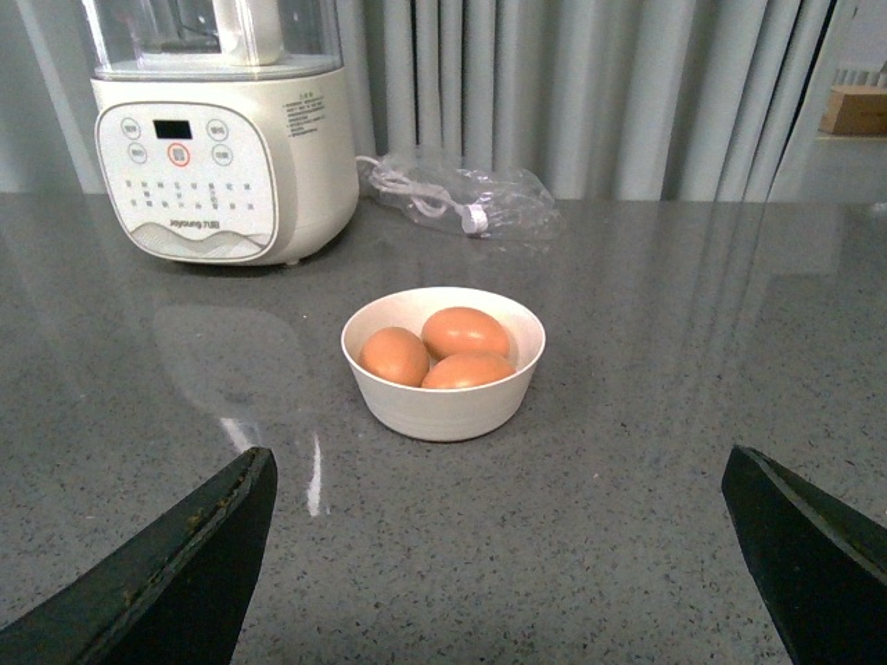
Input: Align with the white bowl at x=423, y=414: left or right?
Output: Left
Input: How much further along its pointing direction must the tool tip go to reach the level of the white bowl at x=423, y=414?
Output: Around 15.6 centimetres
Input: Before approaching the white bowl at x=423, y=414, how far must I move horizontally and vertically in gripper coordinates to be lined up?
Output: Left by 2.0 centimetres and down by 11.0 centimetres
